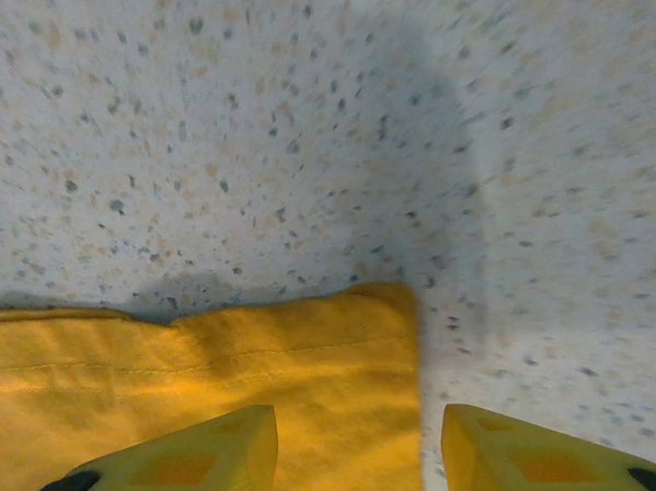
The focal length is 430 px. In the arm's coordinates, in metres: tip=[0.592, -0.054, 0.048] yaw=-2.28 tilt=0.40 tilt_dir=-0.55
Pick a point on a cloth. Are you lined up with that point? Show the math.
Cloth: at (95, 382)
Going straight down, the gripper lands at: (363, 390)
Offset right in the image: about -0.076 m
Offset up in the image: about 0.001 m
Image right, in the arm's axes = (cos(yaw), sin(yaw)) = (cos(-2.28), sin(-2.28)) = (-0.651, -0.759)
Image up, in the arm's axes = (-sin(yaw), cos(yaw)) = (0.759, -0.651)
Move = offset right * image right + offset up * image up = -0.076 * (-0.651, -0.759) + 0.001 * (0.759, -0.651) = (0.050, 0.057) m
New position = tip + move = (0.592, -0.054) + (0.050, 0.057) = (0.642, 0.003) m
Distance to move = sqrt(0.050^2 + 0.057^2) = 0.076 m
Lined up (within 0.02 m)? 0.076 >= 0.02, so no
